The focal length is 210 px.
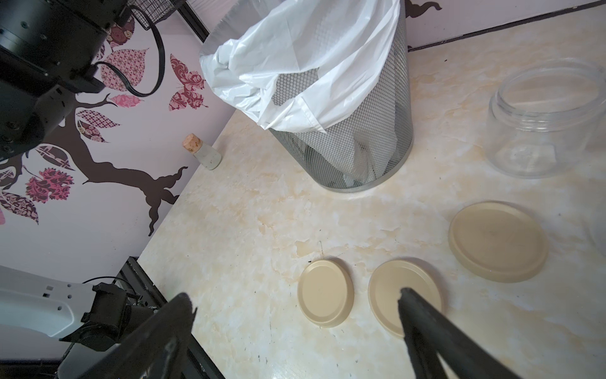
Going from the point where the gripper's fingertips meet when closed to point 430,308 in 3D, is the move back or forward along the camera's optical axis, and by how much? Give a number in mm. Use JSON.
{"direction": "back", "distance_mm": 18}

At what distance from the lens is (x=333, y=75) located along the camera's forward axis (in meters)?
0.195

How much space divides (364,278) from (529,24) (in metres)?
0.517

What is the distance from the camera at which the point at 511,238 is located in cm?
23.7

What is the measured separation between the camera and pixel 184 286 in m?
0.490

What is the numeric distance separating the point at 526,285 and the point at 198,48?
997 mm

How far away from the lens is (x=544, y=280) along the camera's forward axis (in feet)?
0.722

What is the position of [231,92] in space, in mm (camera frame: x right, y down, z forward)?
(-68, -90, 228)

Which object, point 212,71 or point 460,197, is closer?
point 212,71

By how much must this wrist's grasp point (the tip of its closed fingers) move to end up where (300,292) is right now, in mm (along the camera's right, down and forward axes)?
(8, 110, 236)

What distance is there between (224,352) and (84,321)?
23.6 cm

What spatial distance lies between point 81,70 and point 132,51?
1.842 ft

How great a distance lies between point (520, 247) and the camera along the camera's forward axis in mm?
231

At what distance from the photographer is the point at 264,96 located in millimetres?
208

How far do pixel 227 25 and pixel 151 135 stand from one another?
0.539 meters

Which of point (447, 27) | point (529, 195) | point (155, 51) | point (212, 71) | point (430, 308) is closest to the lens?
point (430, 308)

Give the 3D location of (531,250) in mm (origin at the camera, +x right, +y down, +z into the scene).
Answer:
(251, 68, 225)

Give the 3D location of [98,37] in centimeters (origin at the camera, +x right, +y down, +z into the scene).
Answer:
(-20.8, -14.2, 22.3)

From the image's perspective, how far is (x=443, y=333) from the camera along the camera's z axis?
0.068 m

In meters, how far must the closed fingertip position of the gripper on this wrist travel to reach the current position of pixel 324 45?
0.182

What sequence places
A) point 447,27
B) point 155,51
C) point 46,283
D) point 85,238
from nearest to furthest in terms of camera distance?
point 46,283 < point 447,27 < point 85,238 < point 155,51

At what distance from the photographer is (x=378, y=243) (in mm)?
323

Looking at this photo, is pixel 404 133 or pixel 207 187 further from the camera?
pixel 207 187

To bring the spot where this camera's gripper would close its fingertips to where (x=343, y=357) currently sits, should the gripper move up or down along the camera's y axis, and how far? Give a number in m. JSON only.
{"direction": "down", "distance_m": 0.161}

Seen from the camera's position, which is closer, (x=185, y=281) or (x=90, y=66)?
(x=90, y=66)

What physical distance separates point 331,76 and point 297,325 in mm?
322

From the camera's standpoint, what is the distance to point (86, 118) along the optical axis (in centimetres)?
58.9
